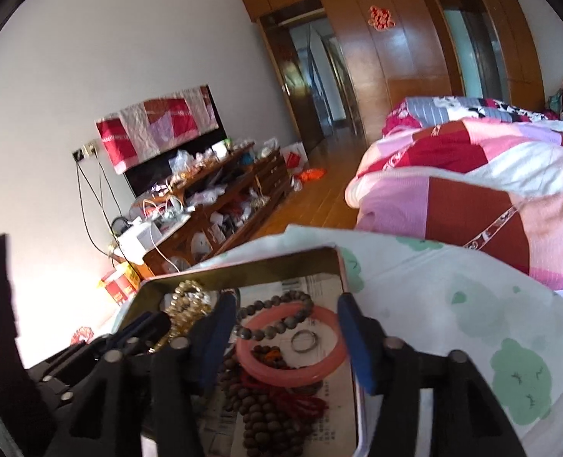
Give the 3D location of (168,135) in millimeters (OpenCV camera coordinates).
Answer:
(-720, -600, 1301)

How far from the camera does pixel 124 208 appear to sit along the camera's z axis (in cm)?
120.7

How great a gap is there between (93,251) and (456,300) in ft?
4.979

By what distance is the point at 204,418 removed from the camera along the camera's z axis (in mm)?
121

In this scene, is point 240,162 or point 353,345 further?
point 240,162

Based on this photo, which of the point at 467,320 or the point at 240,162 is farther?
the point at 240,162

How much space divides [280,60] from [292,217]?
7.632ft

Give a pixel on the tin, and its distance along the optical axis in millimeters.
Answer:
(249, 269), 199 millimeters

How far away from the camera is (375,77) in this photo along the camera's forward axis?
2141 millimetres

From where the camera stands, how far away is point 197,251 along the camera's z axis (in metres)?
1.231

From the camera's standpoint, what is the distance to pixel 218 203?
52.95 inches

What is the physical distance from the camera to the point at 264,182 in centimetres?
173.5

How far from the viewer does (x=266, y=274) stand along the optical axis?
20.2cm

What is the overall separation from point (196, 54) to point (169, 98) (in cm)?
75.3

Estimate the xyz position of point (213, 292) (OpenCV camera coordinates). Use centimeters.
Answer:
(-6.6, 6.2, 21.7)

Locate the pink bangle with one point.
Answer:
(292, 350)

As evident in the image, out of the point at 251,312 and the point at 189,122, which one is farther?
the point at 189,122

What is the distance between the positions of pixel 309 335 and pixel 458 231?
10.72 inches

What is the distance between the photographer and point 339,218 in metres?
1.458
